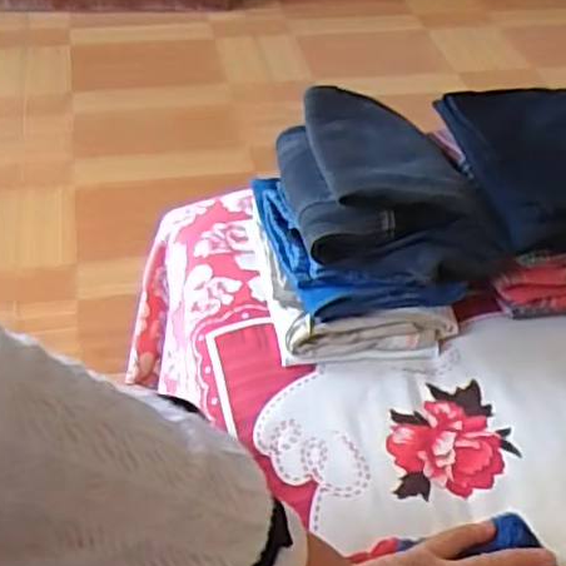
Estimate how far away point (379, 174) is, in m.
0.684
